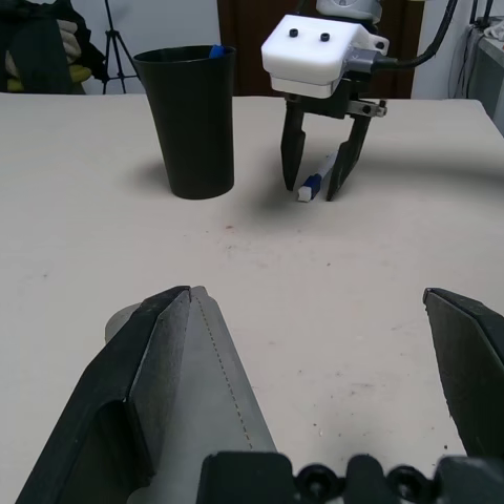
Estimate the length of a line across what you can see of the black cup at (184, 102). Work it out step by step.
Actual size ≈ 13.3 cm
Edges: (184, 47), (184, 197)
Size in pixels = 197 - 47 = 150 px
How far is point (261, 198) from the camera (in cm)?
36.5
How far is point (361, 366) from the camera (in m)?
0.205
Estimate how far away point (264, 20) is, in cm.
185.5
